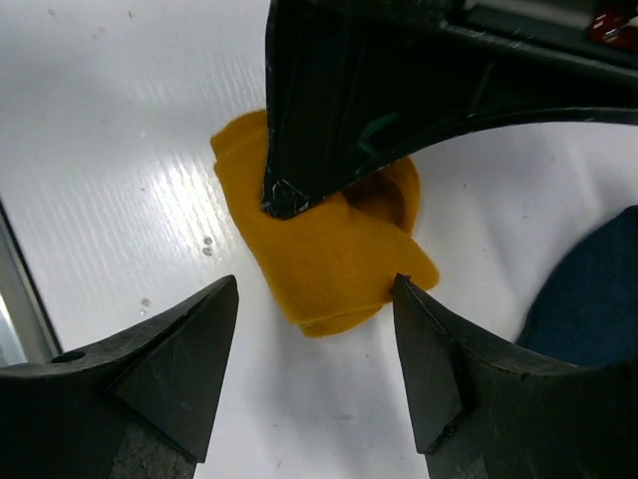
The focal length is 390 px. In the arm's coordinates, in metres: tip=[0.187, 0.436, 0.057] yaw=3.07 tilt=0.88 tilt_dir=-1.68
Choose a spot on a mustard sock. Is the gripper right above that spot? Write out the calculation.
Mustard sock: at (331, 259)
Spot straight below the gripper: (313, 286)
Offset right in the picture: about 0.007 m
Offset up in the picture: about 0.011 m
Picture right, in the arm's axes = (cos(yaw), sin(yaw)) = (cos(3.07), sin(3.07)) = (-0.997, 0.072)
Picture up, in the arm's axes = (-sin(yaw), cos(yaw)) = (-0.072, -0.997)
Move = offset right * picture right + offset up * picture up = 0.007 * (-0.997, 0.072) + 0.011 * (-0.072, -0.997) = (-0.008, -0.010) m
New position = tip + move = (0.187, 0.436) + (-0.008, -0.010) = (0.179, 0.426) m
Distance to move = sqrt((-0.008)^2 + (-0.010)^2) = 0.013 m
Lined up (within 0.02 m)? 0.013 < 0.02, so yes
